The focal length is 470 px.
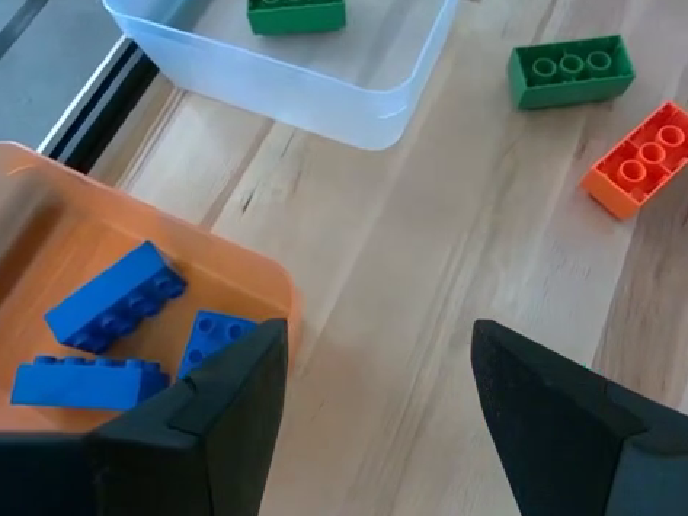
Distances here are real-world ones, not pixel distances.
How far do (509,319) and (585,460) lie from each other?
0.621ft

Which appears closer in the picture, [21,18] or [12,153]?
[12,153]

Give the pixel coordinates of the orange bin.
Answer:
(50, 258)

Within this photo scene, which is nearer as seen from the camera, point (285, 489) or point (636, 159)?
point (285, 489)

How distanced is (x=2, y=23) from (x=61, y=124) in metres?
1.680

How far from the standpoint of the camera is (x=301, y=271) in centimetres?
26.7

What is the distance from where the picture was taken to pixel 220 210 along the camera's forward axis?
0.285 metres

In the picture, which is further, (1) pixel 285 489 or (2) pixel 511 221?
(2) pixel 511 221

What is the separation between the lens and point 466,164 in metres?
0.281

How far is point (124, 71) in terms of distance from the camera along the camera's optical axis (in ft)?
1.011

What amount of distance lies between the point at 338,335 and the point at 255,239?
75 mm

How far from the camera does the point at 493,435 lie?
0.316ft

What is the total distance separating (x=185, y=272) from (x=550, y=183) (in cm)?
21.8

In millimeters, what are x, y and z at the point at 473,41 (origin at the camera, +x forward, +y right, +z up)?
(311, 86, 143)

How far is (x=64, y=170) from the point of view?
23.2 cm

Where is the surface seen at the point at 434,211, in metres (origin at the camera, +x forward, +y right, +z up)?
(0.273, 0.052, 0.027)

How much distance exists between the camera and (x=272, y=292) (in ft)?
0.849

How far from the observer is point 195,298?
26.6 centimetres
